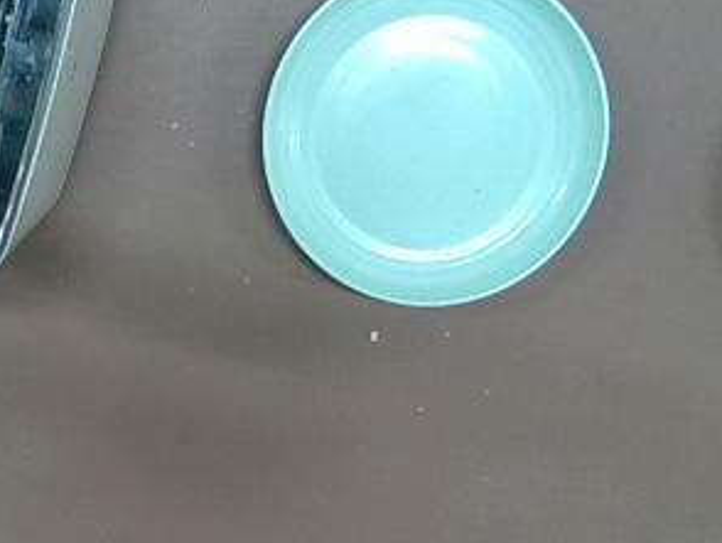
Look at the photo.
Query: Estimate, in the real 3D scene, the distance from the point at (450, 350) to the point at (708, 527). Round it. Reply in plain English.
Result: 22 cm
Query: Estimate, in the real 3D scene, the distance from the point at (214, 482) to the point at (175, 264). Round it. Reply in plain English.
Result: 15 cm
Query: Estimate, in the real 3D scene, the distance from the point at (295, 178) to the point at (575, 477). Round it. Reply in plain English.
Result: 28 cm
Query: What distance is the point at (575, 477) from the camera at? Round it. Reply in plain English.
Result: Around 65 cm.
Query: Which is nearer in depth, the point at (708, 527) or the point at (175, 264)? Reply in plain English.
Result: The point at (175, 264) is nearer.
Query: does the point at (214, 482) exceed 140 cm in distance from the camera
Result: no
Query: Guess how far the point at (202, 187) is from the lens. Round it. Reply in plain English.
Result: Roughly 57 cm from the viewpoint.
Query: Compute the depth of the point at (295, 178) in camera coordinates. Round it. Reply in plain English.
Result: Depth: 56 cm.
